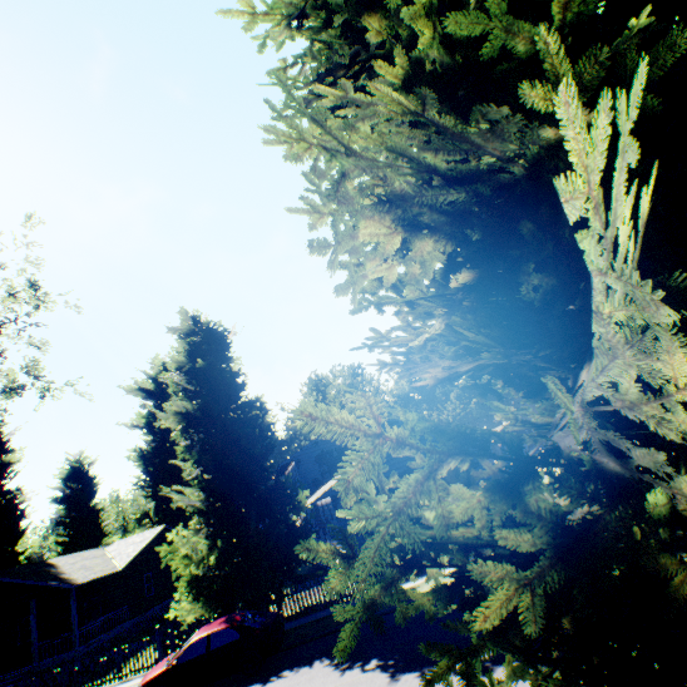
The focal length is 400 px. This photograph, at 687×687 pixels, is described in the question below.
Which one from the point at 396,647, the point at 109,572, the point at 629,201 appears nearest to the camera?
the point at 629,201

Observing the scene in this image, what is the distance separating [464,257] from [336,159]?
143 centimetres

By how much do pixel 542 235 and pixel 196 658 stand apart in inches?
656

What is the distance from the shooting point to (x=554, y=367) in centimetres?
327

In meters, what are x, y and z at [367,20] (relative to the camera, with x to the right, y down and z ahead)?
(0.26, -3.34, 4.12)

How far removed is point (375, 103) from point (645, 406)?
157 inches

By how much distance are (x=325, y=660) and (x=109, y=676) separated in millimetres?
12421

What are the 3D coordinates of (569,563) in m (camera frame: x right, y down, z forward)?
(1.31, 1.27, 2.28)

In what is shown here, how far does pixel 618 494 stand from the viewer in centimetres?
226

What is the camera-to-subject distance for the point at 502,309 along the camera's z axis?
445cm

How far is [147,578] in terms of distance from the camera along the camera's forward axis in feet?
127

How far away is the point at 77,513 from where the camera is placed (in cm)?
4382

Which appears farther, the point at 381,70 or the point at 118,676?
the point at 118,676

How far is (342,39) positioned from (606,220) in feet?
14.3

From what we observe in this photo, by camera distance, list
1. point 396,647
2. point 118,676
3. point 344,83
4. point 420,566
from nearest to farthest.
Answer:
point 420,566 → point 344,83 → point 396,647 → point 118,676

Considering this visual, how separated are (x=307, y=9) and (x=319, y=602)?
22284mm

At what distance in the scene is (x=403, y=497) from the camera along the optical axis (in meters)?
2.07

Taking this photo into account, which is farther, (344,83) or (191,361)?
(191,361)

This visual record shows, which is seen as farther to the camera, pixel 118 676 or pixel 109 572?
pixel 109 572

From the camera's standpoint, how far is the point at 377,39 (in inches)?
168

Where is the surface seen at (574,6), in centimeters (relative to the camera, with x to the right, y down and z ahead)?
(148, -215, 250)

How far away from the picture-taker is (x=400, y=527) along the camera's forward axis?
78.9 inches

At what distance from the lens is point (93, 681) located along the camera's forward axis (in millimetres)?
18169
